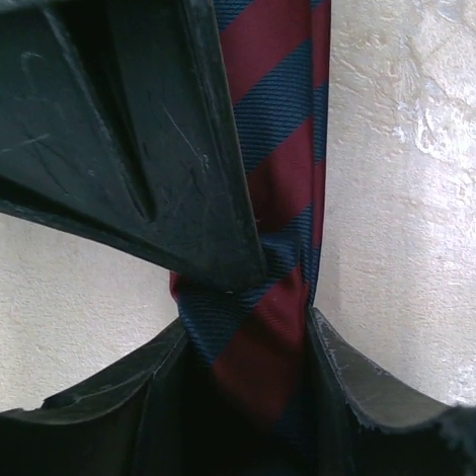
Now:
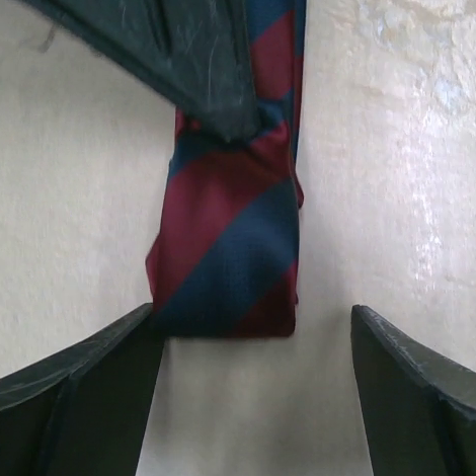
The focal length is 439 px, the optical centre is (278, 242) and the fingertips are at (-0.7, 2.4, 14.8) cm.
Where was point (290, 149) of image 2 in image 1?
[305, 291]
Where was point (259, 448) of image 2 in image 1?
out of view
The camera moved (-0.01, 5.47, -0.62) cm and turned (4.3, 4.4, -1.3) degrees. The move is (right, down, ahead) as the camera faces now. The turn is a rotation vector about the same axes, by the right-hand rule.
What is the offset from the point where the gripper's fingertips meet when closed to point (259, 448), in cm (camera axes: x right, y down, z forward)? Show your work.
In image 1: out of view, so can't triangulate
Depth ≈ 15.1 cm
Right of the camera = (x - centre x) * depth / focal length = (259 - 278) * 15.1 / 439 = -0.7 cm
Down from the camera = (y - centre y) * depth / focal length = (448 - 242) * 15.1 / 439 = 7.1 cm
From the fingertips = (right, down, depth) - fingertips = (-0.7, 7.1, 15.1) - (-0.7, 2.4, 14.8) = (0.0, 4.7, 0.3) cm
Between the fingers? no
